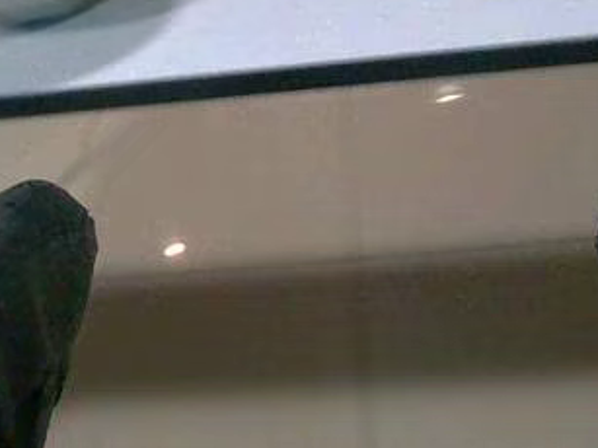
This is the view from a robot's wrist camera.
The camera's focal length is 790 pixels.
Which is closer to where the photo was taken from, the point at (263, 76) or the point at (59, 337)?

The point at (59, 337)

Determine whether the point at (258, 55) or the point at (55, 349) is closer to the camera.

The point at (55, 349)

how far is the point at (258, 55) from the point at (452, 0) in real life

~10.1 cm

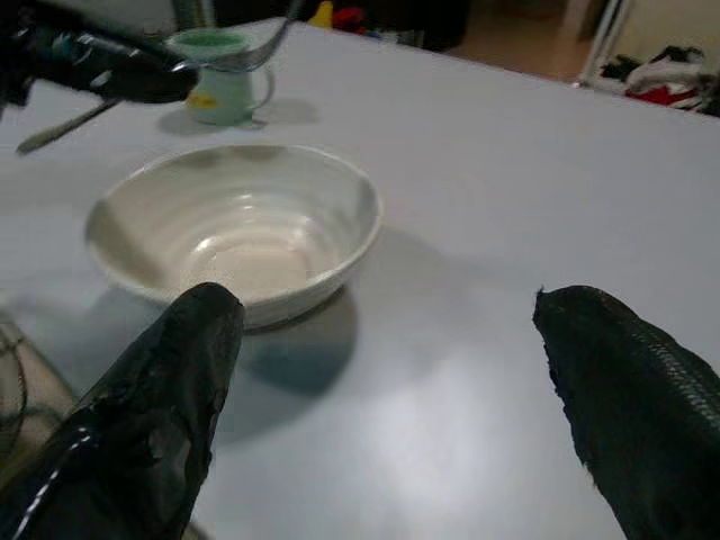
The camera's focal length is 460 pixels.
Which is closer to where the photo was taken from, the point at (323, 289) or the point at (126, 385)?

The point at (126, 385)

Determine whether the point at (324, 195) or the point at (686, 450) is closer to the camera.

The point at (686, 450)

how far is the point at (324, 195) from the point at (323, 289) in real life

~9.7 cm

